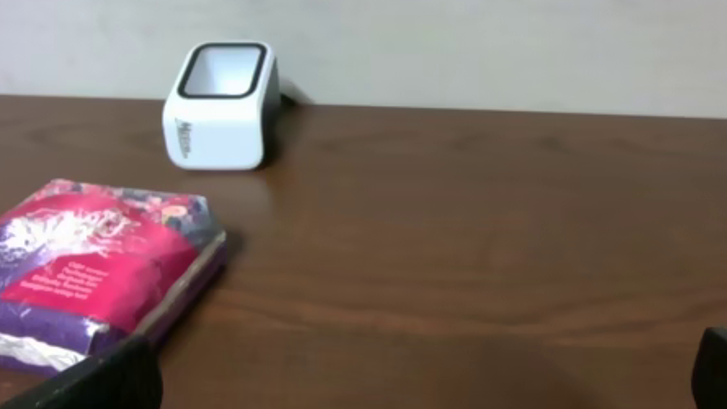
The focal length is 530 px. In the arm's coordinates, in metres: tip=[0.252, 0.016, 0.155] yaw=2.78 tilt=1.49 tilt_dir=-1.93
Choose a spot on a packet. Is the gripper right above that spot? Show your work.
Packet: pixel (64, 272)
Going straight down, the gripper lands: below the picture
Gap right in the picture: about -0.187 m
Gap up in the picture: about 0.150 m
Picture right, in the arm's axes = (cos(yaw), sin(yaw)) = (cos(2.78), sin(2.78)) = (-0.935, 0.354)
Picture up, in the arm's axes = (-sin(yaw), cos(yaw)) = (-0.354, -0.935)
Move = gap right * picture right + gap up * picture up = -0.187 * (-0.935, 0.354) + 0.150 * (-0.354, -0.935) = (0.122, -0.206) m
Goal = tip + move = (0.252, 0.016) + (0.122, -0.206) = (0.374, -0.190) m
Distance to move = sqrt(0.122^2 + (-0.206)^2) = 0.239 m
Lined up (within 0.02 m)? 0.239 >= 0.02, so no
